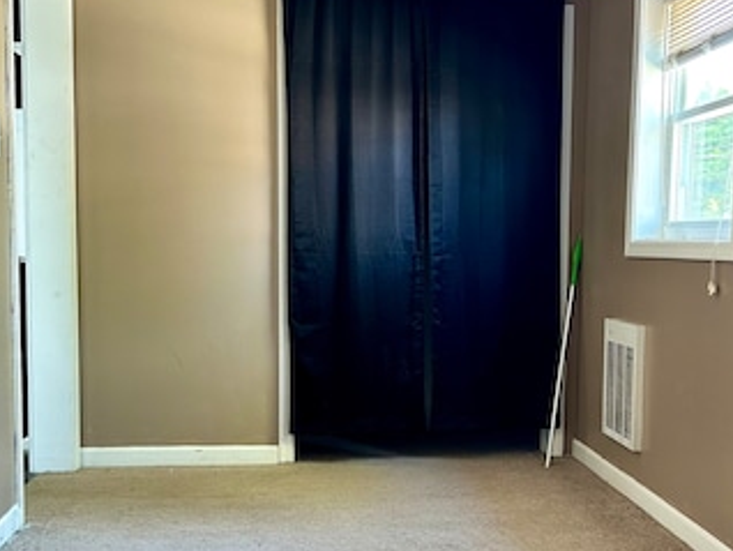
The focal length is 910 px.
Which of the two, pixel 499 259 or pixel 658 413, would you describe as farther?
pixel 499 259

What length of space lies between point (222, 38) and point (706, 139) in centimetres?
226

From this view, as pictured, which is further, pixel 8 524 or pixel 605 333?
pixel 605 333

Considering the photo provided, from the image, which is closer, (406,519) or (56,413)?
(406,519)

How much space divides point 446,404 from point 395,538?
1.25 m

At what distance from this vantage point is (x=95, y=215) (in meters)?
4.31

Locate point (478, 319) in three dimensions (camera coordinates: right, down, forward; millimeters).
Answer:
(544, 214, 4342)

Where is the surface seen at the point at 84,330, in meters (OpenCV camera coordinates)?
(-1.28, 0.26, 4.31)

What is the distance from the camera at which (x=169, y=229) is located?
4323 millimetres

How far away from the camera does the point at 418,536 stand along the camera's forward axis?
10.4 ft

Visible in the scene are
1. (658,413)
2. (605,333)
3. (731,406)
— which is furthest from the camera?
(605,333)

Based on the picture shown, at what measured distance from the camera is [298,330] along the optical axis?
4307 millimetres

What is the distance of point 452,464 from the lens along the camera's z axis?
424 centimetres

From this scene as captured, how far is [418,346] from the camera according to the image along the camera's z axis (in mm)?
4316

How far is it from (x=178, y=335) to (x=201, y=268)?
0.33 metres

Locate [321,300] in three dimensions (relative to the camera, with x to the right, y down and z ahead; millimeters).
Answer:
(-202, 124, 4301)

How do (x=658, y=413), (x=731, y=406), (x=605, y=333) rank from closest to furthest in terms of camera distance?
(x=731, y=406) < (x=658, y=413) < (x=605, y=333)

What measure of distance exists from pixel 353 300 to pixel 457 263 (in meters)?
0.52

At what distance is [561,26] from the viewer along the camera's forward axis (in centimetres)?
432

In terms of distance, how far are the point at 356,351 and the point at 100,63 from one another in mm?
1730

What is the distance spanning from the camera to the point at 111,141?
4.30 meters

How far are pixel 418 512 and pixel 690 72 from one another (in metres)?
1.99

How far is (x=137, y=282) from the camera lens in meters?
4.32
